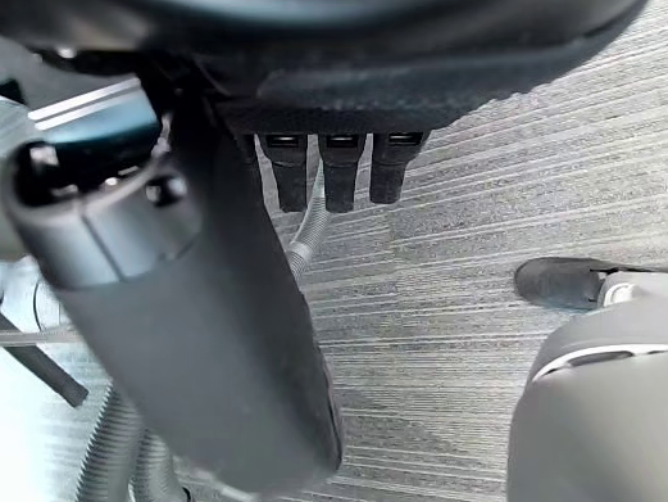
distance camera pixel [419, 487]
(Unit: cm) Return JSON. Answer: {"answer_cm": 65.6}
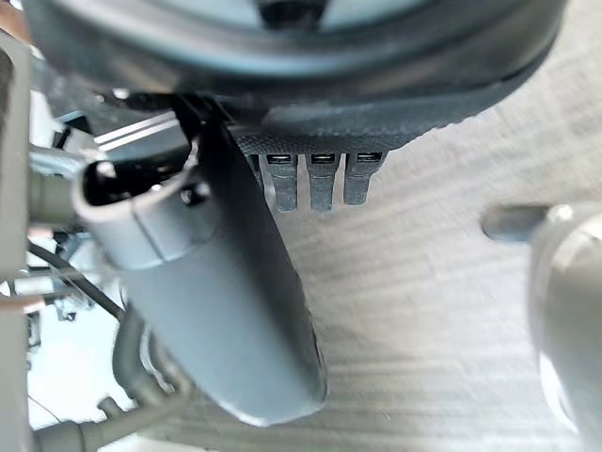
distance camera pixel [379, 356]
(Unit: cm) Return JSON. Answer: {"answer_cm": 67.6}
